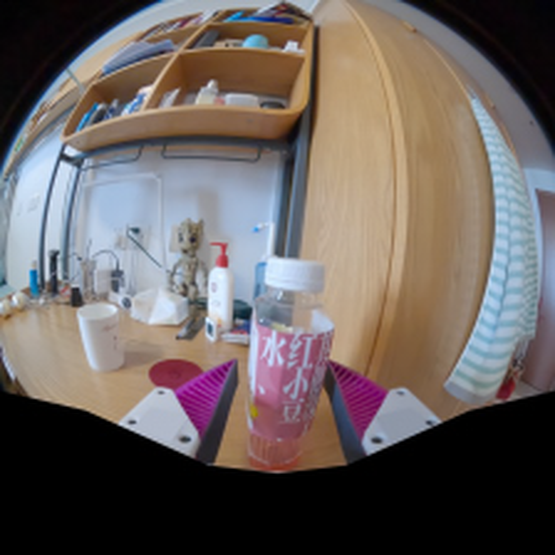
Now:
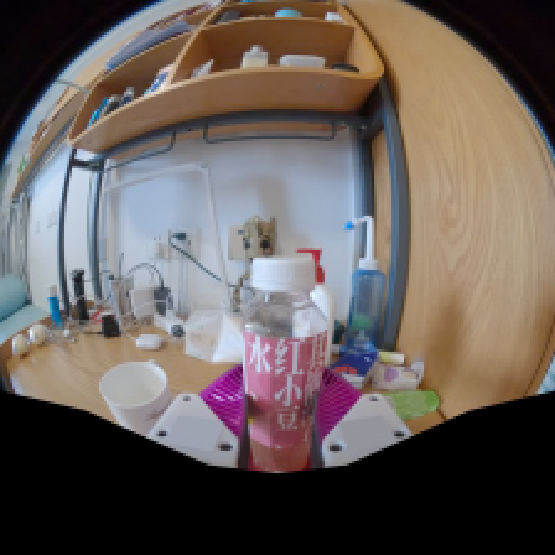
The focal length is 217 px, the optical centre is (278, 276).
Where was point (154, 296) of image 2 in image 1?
[111, 275]
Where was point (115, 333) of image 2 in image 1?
[78, 303]
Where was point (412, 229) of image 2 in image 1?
[303, 232]
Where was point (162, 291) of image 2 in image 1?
[117, 272]
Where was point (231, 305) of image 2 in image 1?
[167, 287]
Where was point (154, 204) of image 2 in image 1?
[118, 202]
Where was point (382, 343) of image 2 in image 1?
hidden
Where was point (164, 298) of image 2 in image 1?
[118, 277]
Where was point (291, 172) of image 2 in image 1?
[225, 185]
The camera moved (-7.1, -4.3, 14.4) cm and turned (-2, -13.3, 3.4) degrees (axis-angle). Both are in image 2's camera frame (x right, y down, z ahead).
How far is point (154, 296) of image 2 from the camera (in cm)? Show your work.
Match in image 1: (111, 275)
Lens distortion: too large to triangulate
Depth by eye ≈ 47.6 cm
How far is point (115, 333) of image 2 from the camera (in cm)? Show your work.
Match in image 1: (78, 303)
Lens distortion: too large to triangulate
Depth by eye ≈ 38.7 cm
